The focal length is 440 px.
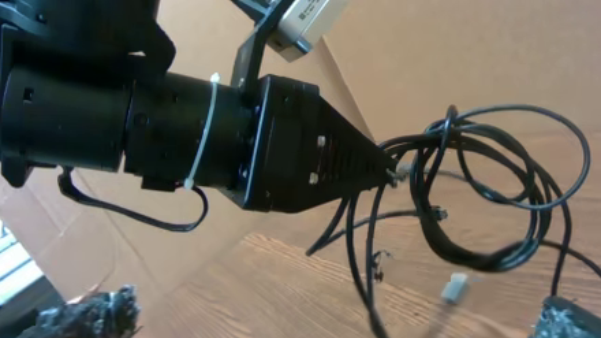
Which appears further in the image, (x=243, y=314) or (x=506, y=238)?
(x=243, y=314)

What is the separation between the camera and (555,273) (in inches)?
17.52

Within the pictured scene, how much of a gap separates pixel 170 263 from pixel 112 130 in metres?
0.808

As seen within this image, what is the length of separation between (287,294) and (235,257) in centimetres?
27.4

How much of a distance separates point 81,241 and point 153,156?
764mm

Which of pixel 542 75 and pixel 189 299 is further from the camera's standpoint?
pixel 189 299

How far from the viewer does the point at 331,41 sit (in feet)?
3.444

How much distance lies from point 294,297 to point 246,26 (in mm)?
644

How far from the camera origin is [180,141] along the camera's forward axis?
21.5cm

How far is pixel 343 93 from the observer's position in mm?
1122

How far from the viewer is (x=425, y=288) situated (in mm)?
540

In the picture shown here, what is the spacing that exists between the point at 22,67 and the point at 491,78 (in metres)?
0.706

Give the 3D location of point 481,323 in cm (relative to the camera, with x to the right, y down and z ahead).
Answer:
(18.6, 15.8, 44.4)

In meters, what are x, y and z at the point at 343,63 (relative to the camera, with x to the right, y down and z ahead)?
(0.106, -0.254, 1.057)

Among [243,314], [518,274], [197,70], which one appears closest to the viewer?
[518,274]

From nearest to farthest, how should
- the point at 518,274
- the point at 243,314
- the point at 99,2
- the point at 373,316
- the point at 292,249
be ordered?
the point at 99,2, the point at 518,274, the point at 373,316, the point at 243,314, the point at 292,249

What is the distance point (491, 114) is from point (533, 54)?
0.153 m

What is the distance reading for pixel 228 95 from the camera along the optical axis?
0.227 metres

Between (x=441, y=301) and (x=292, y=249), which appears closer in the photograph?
(x=441, y=301)

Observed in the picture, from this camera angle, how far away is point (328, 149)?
0.809 ft

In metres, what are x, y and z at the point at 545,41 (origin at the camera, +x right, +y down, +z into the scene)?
(0.363, -0.188, 0.618)

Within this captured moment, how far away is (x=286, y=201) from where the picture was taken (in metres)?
0.233

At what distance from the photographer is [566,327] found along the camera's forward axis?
0.080 meters
